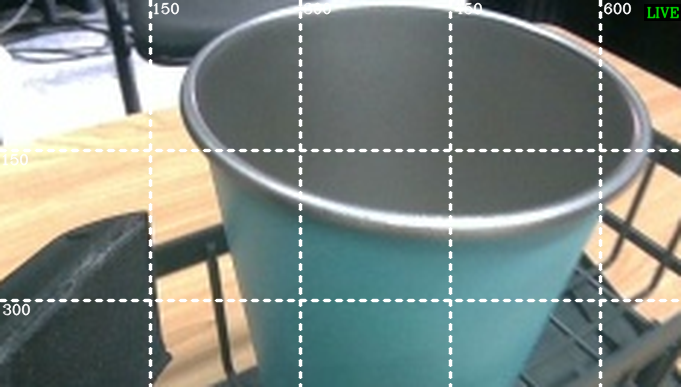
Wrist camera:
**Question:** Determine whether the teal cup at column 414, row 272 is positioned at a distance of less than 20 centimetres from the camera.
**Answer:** Yes

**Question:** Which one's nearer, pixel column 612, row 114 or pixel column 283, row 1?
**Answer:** Pixel column 612, row 114

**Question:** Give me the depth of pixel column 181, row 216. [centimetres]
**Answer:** Approximately 34.0 centimetres

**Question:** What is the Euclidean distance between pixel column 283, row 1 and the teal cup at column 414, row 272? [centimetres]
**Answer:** Approximately 99.4 centimetres

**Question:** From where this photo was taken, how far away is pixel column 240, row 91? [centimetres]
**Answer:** Approximately 14.1 centimetres

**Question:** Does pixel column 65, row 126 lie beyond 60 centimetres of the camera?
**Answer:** Yes

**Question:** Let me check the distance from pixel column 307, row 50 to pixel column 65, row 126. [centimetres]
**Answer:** Approximately 149.2 centimetres

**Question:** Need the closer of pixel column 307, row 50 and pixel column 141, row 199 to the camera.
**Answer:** Pixel column 307, row 50

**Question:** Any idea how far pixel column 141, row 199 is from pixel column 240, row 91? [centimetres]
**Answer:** Approximately 22.9 centimetres

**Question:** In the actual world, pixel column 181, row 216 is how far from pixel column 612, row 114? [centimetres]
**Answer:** Approximately 25.6 centimetres

